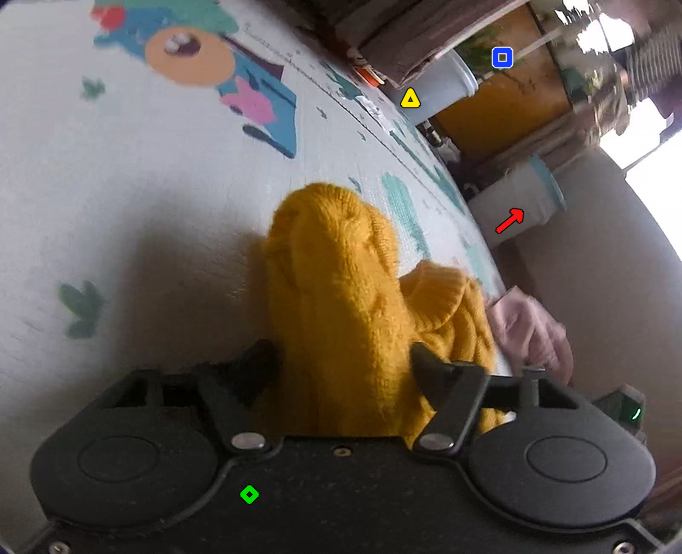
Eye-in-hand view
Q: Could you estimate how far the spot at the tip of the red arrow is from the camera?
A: 131 cm.
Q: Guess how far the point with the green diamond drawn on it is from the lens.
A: 4 cm.
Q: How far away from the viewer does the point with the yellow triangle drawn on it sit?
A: 114 cm.
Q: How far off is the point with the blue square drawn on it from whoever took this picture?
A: 110 cm.
